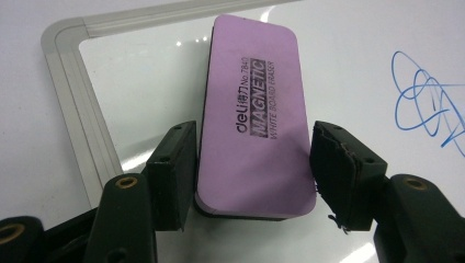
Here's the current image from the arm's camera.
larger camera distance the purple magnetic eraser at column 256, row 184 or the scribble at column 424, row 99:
The scribble
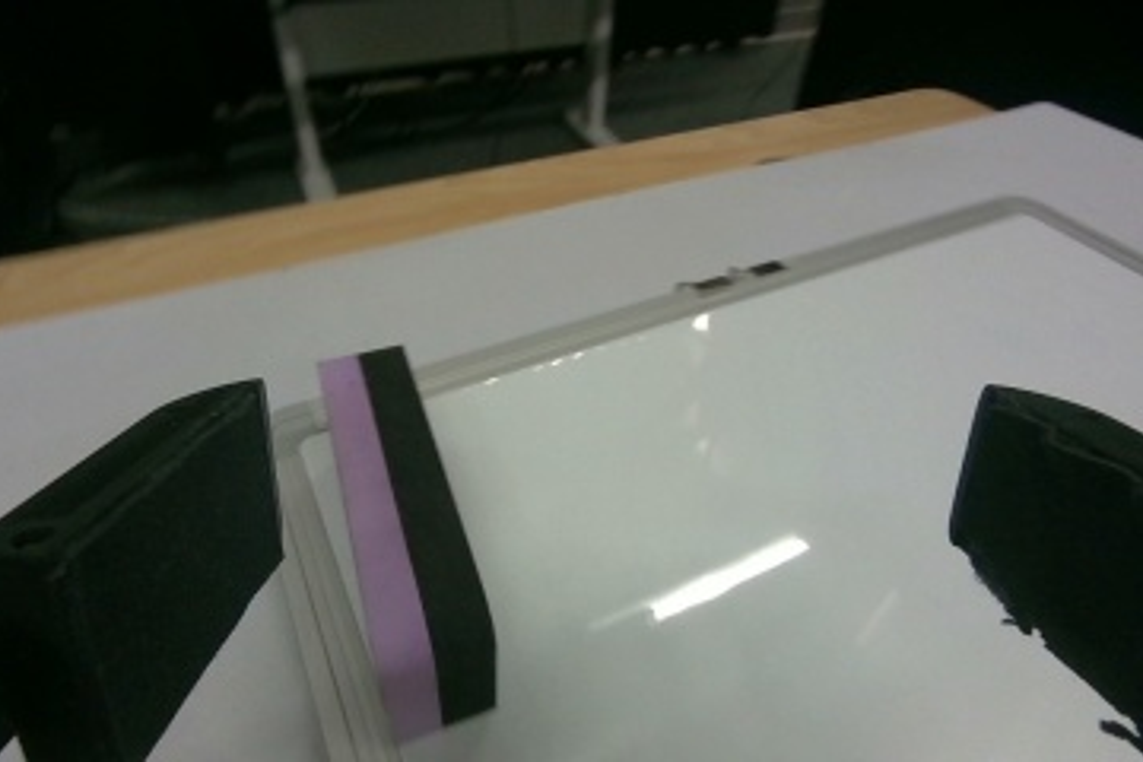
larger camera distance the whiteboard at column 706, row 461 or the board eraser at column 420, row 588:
The whiteboard
